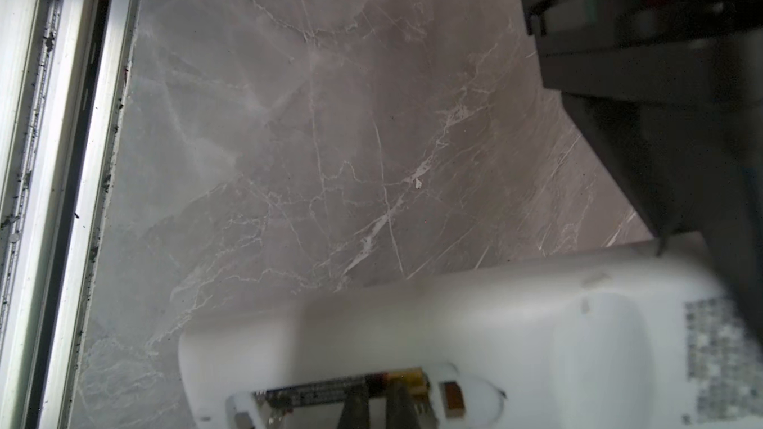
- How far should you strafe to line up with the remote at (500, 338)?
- Right: 2.7 centimetres
